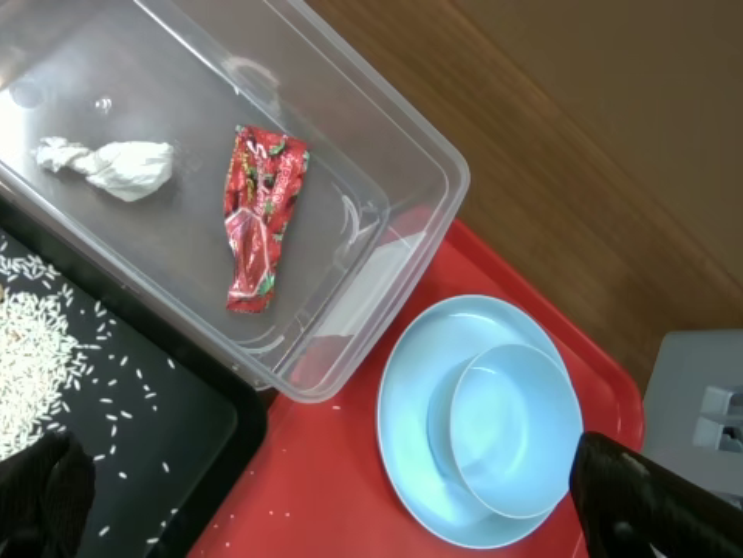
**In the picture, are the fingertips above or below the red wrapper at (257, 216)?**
below

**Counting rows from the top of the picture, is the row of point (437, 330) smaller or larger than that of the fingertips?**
smaller

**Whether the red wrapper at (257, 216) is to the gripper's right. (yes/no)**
no

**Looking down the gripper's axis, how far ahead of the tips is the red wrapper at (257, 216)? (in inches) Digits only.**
10.2

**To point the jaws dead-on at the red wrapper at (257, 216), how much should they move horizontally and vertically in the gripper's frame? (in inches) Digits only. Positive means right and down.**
-2.0, 1.6

